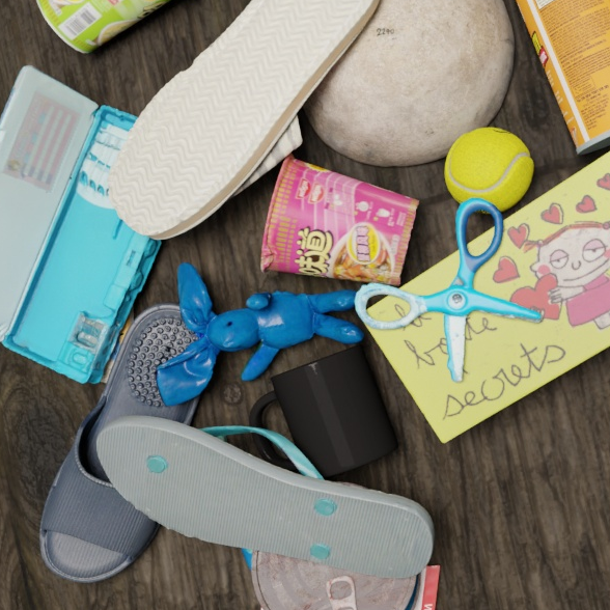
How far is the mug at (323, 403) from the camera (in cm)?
77.1
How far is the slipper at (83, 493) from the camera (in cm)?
80.4
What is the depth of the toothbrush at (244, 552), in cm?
82.5
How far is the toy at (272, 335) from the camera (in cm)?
77.1
